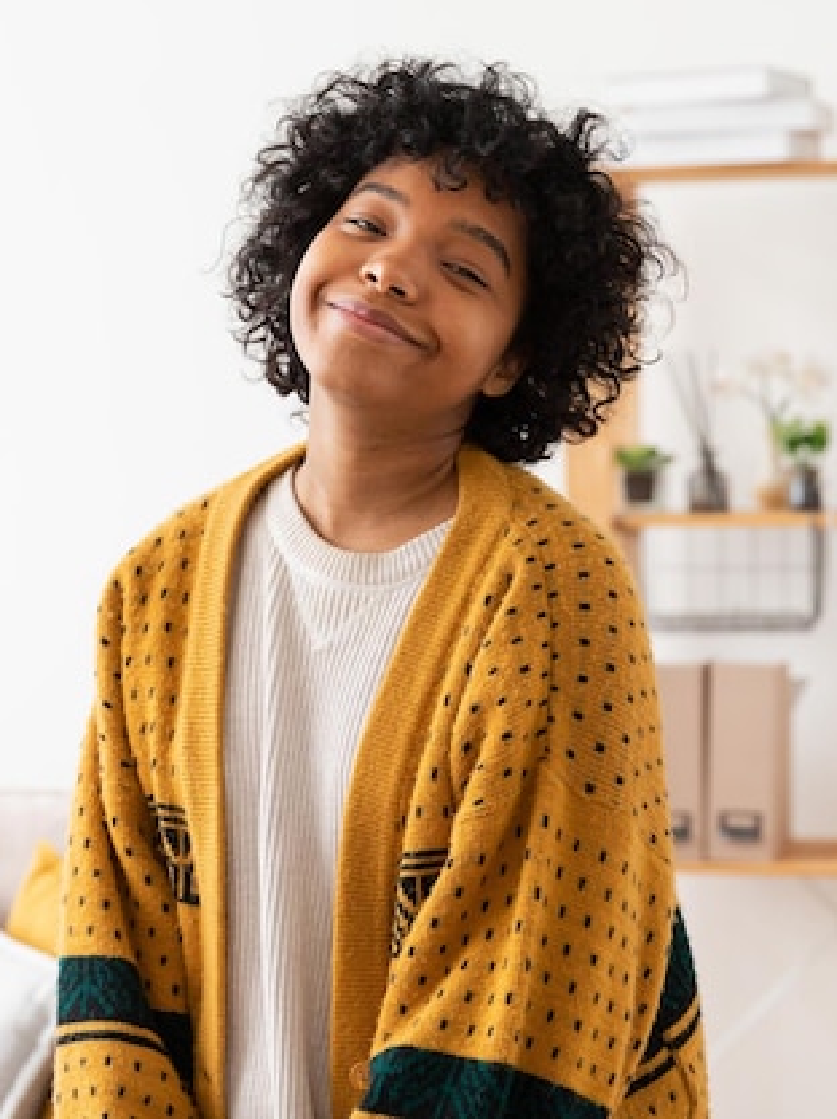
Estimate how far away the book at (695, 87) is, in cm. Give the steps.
Edge pixels: (604, 92), (811, 80)
Physical span: about 27.6 cm
Span in the image = sqrt((811 - 604)^2 + (92 - 80)^2) = 207 px
Focal length: about 2290 px
Distance = focal length * physical span / span in the image = 2290 * 27.6 / 207 = 305.3 cm
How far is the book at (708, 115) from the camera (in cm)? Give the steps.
Edge pixels: (612, 119), (831, 114)
Physical span: about 29.4 cm
Span in the image = sqrt((831 - 612)^2 + (119 - 114)^2) = 219 px
Distance = focal length * physical span / span in the image = 2290 * 29.4 / 219 = 307.4 cm
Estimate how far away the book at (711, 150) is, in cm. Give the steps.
Edge pixels: (630, 152), (821, 145)
Physical span: about 25.8 cm
Span in the image = sqrt((821 - 630)^2 + (152 - 145)^2) = 191 px
Distance = focal length * physical span / span in the image = 2290 * 25.8 / 191 = 309.3 cm
